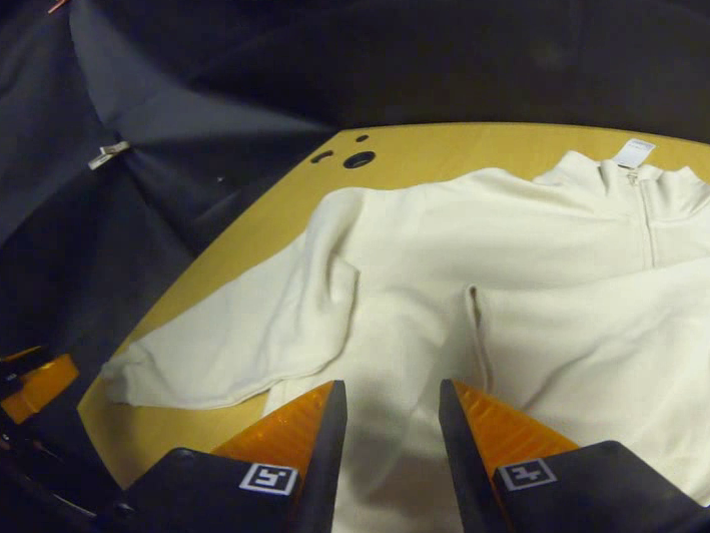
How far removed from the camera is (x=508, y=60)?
309 mm

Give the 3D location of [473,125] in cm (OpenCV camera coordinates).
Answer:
(19.5, -26.8, 47.0)

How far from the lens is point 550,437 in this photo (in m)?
0.080

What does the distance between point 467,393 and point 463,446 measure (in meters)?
0.038

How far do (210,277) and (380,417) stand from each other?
0.329 m

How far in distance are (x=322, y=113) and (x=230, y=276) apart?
0.402 m

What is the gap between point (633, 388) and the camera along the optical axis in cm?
12.8

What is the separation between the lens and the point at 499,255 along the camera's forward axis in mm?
262

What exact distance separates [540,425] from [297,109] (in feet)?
2.206

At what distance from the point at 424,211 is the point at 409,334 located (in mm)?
168

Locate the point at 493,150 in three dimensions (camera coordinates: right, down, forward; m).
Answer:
(0.193, -0.185, 0.399)

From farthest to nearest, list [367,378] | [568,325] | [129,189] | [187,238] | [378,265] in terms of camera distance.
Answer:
[187,238]
[129,189]
[378,265]
[367,378]
[568,325]

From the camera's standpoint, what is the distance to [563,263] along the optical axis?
22.7 centimetres

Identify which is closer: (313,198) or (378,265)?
(378,265)

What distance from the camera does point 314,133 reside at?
2.071 feet

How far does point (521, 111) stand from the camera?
39.0 centimetres

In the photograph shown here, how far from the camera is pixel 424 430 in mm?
174

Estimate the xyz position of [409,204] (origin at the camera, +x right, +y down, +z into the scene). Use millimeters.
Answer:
(62, -81, 364)

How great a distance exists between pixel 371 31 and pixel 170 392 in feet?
1.876

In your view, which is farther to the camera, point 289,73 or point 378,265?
point 289,73

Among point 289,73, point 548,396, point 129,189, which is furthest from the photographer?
point 129,189

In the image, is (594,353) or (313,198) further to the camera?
(313,198)

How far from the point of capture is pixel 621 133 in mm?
314
